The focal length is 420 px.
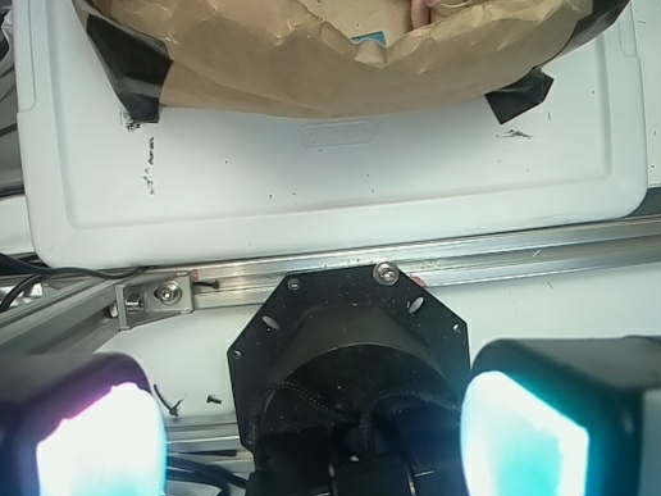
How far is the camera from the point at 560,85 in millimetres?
275

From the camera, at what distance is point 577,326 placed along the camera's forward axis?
295 millimetres

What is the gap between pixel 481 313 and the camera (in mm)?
291

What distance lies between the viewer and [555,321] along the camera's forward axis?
294mm

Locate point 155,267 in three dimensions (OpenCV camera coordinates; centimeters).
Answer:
(-11.4, 1.3, 27.0)

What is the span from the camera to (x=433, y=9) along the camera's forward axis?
0.25 metres

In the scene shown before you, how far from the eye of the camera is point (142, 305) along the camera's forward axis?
0.875ft

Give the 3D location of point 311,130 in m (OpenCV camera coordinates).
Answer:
(-0.012, -0.075, 0.267)

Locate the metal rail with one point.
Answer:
(523, 258)

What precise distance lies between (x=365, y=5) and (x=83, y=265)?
24.7 cm

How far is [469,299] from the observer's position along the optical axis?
0.953ft

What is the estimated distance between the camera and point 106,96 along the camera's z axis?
0.26 m
